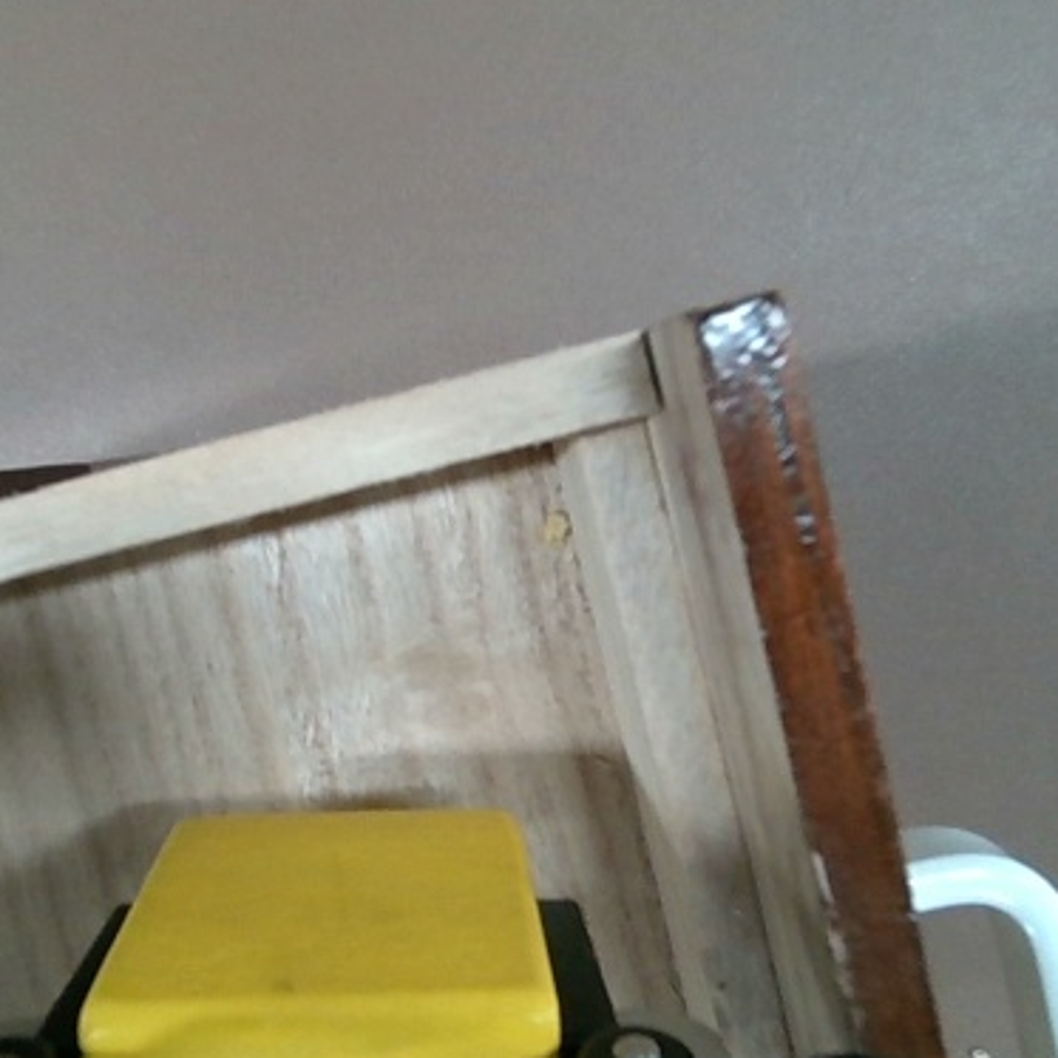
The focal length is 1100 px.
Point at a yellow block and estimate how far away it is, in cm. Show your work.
Position in the image: (319, 988)
Edges: (78, 1019), (560, 1019)
Size in the image = 560 - 78 = 482 px
Actual size: about 5.0 cm
Depth = focal length * actual size / size in the image = 1100 * 5.0 / 482 = 11.4 cm
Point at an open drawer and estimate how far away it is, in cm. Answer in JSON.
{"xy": [355, 608], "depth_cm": 16.0}
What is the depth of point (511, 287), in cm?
28.7
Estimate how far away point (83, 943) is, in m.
0.166
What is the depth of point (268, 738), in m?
0.163
